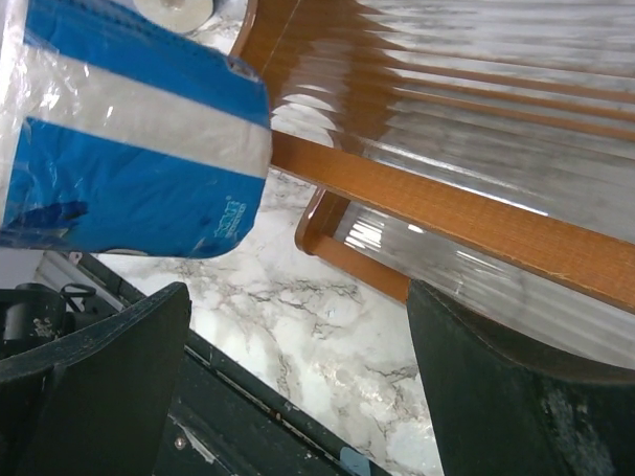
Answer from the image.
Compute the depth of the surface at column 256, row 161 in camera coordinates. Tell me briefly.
Somewhere near 0.180 m.
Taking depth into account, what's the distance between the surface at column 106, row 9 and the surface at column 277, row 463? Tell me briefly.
That's roughly 0.353 m.
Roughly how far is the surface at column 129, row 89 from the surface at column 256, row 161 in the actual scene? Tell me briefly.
That's roughly 0.057 m.
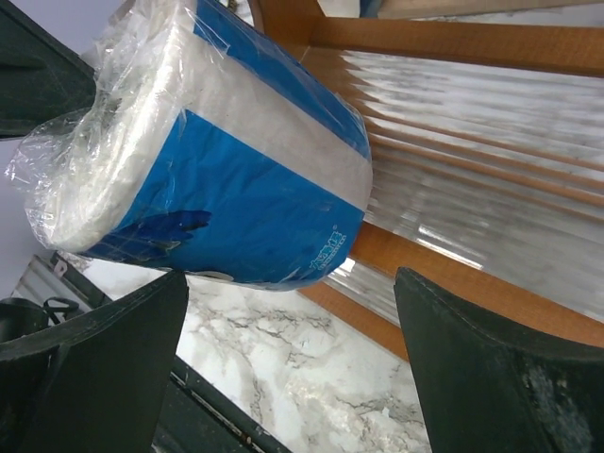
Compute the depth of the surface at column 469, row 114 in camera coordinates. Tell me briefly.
Somewhere near 0.356 m.
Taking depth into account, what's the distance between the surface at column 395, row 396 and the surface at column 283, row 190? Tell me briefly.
That's roughly 0.242 m.
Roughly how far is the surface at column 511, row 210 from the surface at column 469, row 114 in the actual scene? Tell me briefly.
That's roughly 0.108 m.
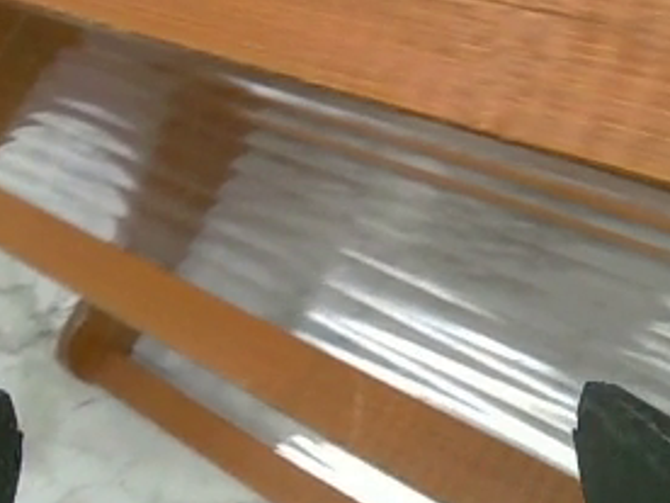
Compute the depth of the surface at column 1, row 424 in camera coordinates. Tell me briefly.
Somewhere near 0.141 m.
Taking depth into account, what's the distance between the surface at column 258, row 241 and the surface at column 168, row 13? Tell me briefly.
That's roughly 0.358 m.
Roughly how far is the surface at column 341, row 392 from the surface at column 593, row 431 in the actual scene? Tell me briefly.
That's roughly 0.119 m.
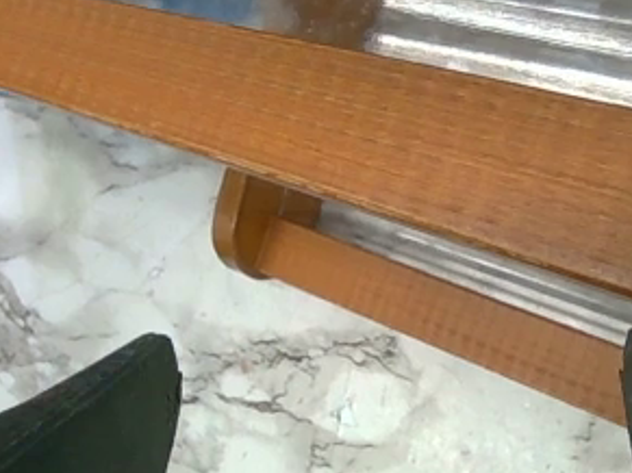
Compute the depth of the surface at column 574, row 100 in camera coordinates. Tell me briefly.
Somewhere near 0.093 m.
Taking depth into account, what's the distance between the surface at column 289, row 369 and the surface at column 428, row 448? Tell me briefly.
That's roughly 0.065 m.
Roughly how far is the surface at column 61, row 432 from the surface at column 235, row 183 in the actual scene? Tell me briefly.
That's roughly 0.186 m.
